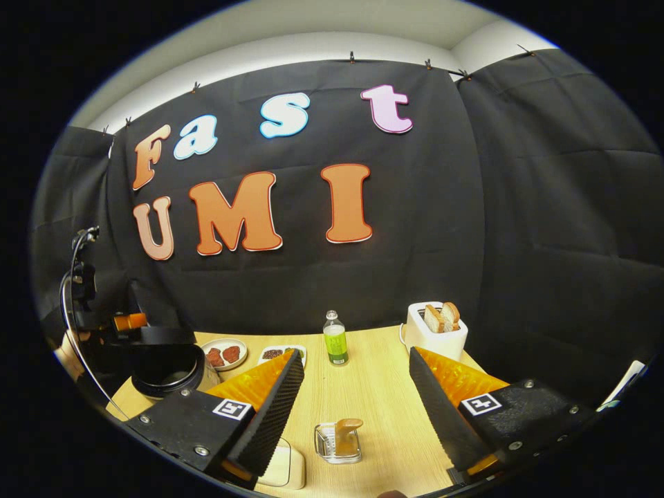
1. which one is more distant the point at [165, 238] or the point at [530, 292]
The point at [165, 238] is further.
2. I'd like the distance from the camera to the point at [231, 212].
29 in, roughly.
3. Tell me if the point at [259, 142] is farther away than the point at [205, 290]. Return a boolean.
false
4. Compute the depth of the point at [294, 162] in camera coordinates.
About 28 in.
